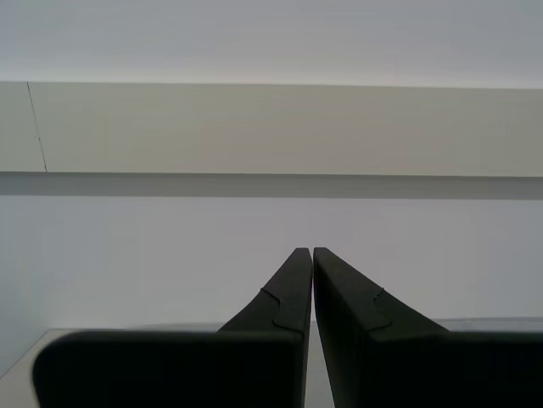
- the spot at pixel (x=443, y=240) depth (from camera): 56 centimeters.
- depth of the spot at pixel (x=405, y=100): 44 centimeters.
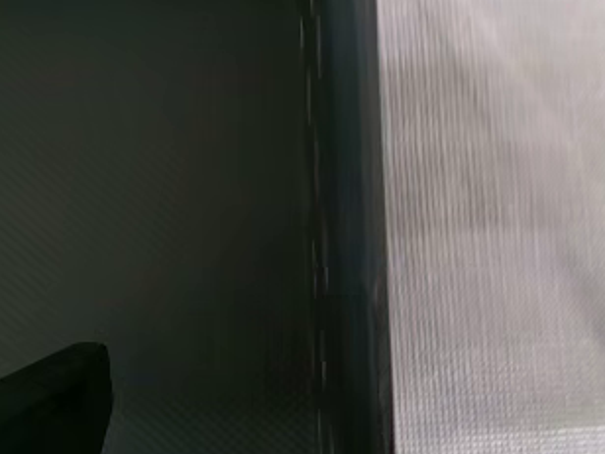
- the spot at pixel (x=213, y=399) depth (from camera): 13 centimeters.
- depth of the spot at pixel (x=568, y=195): 13 centimeters.
